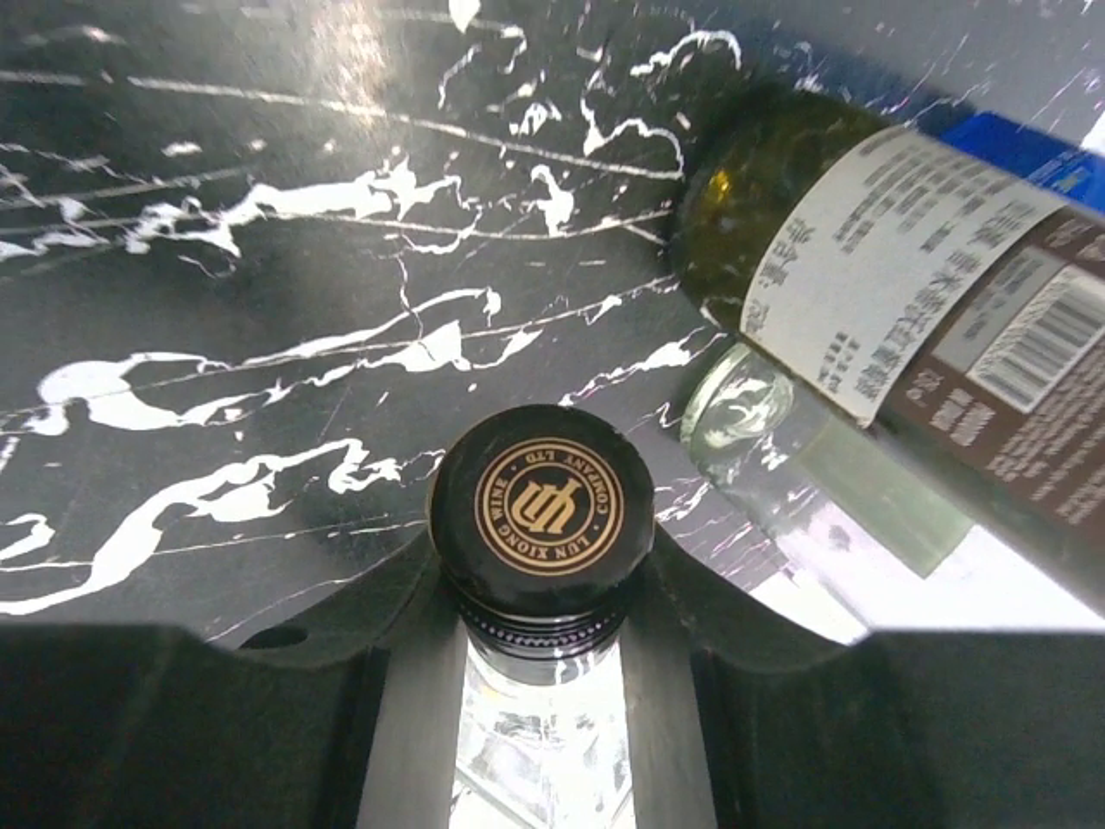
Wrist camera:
1. After a left-right flip of the image, is the bottle at (910, 280) to the left or right of the gold logo at (549, 510)?
left
2. Suppose a caption reads 'the gold logo at (549, 510) appears on the right side of the bottle at (910, 280)'. Is the caption correct?
no
